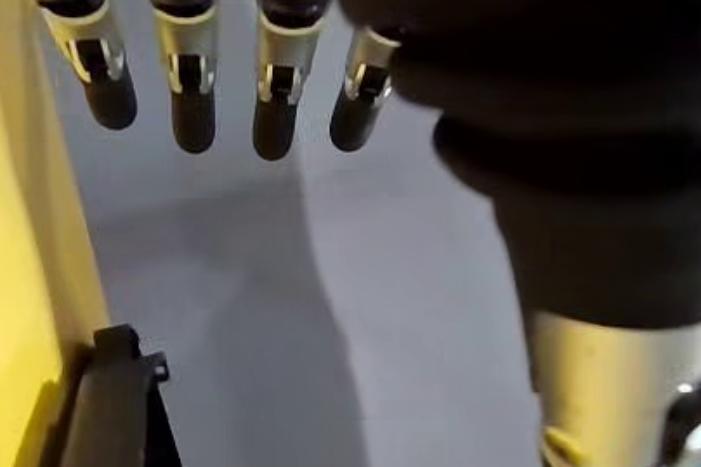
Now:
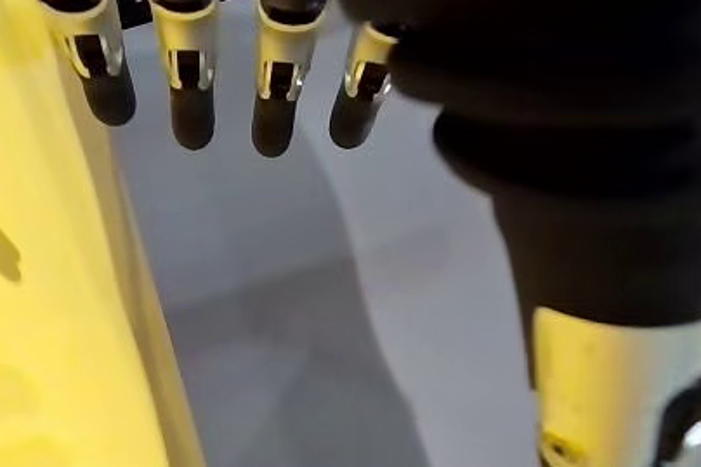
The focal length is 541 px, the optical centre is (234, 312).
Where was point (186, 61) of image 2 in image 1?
on the gripper
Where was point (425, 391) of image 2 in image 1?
[357, 323]
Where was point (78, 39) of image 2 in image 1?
on the gripper
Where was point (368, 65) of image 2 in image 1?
on the gripper
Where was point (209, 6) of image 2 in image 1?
on the gripper
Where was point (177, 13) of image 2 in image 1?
on the gripper
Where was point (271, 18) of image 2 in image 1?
on the gripper
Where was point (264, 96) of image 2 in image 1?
on the gripper
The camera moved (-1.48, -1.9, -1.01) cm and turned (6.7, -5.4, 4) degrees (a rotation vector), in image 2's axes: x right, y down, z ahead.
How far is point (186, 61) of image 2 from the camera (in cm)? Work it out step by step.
Same point in image 1: it moves with the camera, so can't triangulate
Depth by eye ≈ 16.1 cm
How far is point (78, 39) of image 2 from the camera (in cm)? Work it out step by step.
Same point in image 1: it moves with the camera, so can't triangulate
Depth by eye ≈ 13.4 cm
